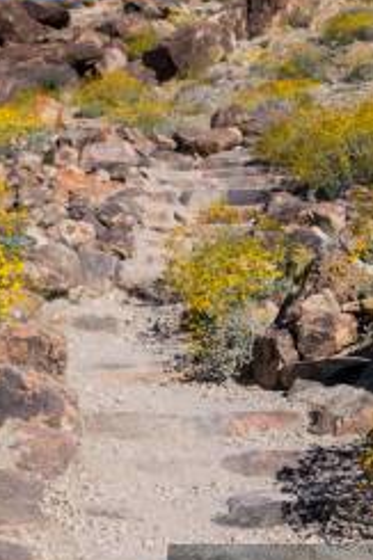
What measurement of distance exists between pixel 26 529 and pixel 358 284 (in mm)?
5203

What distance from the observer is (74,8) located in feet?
131

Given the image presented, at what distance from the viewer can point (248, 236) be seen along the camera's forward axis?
13.2m

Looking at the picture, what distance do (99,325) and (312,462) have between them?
4562 mm

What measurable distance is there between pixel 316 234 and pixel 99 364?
12.8ft

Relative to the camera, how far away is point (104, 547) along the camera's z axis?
6023 mm

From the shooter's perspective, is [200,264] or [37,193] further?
[37,193]

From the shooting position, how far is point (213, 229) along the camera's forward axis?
14.4m

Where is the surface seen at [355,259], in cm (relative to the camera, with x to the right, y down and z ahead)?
(186, -22, 1087)

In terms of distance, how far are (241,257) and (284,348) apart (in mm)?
2724

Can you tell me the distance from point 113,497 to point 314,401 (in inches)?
87.5

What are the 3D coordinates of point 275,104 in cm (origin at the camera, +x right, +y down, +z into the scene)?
(202, -391, 2265)

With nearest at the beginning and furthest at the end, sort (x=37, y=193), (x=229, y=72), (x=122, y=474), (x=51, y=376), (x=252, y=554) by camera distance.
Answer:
(x=252, y=554)
(x=122, y=474)
(x=51, y=376)
(x=37, y=193)
(x=229, y=72)

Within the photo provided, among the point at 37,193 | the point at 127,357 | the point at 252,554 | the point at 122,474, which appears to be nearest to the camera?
the point at 252,554

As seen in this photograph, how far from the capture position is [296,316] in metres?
9.40

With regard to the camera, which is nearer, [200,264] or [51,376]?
[51,376]

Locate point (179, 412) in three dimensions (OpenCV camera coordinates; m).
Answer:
(-0.06, 1.14, 8.53)

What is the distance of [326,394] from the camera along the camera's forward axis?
8180 millimetres

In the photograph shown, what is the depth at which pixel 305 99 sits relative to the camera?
22.7 metres

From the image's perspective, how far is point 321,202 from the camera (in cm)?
1472

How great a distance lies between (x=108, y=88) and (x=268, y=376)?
19.2m

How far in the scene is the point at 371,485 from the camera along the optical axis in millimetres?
6215
